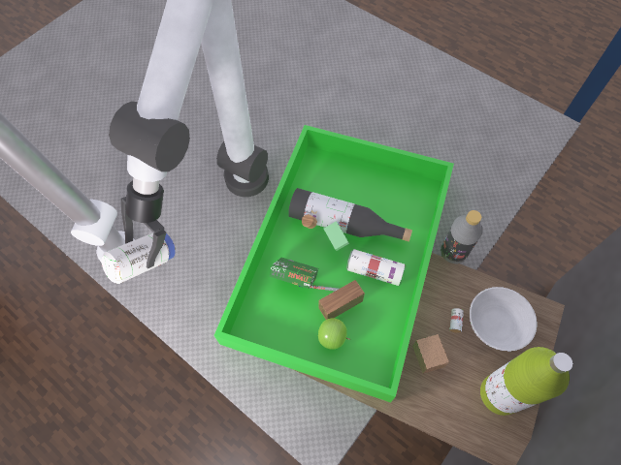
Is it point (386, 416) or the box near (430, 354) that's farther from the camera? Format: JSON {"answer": "point (386, 416)"}
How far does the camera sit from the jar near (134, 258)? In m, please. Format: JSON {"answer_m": 0.991}
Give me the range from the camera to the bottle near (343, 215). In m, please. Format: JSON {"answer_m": 1.208}
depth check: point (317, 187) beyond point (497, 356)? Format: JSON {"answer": true}
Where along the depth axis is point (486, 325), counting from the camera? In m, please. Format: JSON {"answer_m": 1.154}
